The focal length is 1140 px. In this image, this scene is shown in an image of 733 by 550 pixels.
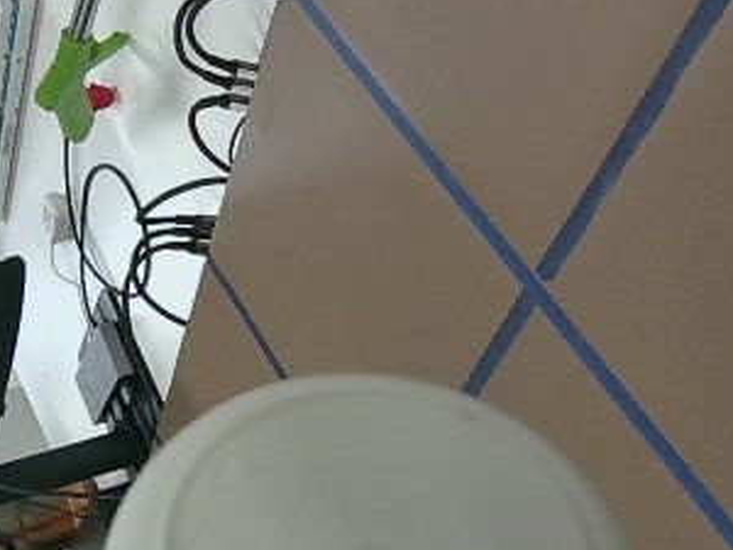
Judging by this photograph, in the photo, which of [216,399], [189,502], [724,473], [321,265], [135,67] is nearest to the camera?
[189,502]

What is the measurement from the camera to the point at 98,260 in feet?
3.943

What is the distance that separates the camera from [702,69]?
0.431m

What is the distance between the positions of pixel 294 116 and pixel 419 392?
1.775ft

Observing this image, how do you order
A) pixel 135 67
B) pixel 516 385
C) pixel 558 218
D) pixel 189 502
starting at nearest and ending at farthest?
pixel 189 502, pixel 558 218, pixel 516 385, pixel 135 67

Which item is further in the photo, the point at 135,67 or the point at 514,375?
the point at 135,67

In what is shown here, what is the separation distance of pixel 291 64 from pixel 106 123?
49.5cm

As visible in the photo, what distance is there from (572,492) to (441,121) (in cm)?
43.9

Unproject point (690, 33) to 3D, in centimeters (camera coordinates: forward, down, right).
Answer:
(43.3, -9.0, 11.9)

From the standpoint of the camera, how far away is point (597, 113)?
47.9cm

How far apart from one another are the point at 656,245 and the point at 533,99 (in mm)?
86

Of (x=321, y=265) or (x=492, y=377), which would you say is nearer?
(x=492, y=377)

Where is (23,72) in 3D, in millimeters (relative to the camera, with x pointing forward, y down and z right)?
(1256, -230, -388)

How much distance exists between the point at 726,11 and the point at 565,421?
0.206m

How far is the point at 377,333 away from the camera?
2.150 feet

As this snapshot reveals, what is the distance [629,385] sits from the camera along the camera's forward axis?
0.501 m

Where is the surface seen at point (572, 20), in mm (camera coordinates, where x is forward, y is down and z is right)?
(477, -105, 84)

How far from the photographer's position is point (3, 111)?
1.300 m

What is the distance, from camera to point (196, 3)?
2.387 feet

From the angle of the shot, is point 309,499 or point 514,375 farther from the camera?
point 514,375

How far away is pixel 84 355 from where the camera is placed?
50.82 inches

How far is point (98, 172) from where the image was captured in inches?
44.99

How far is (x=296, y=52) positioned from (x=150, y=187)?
17.07 inches
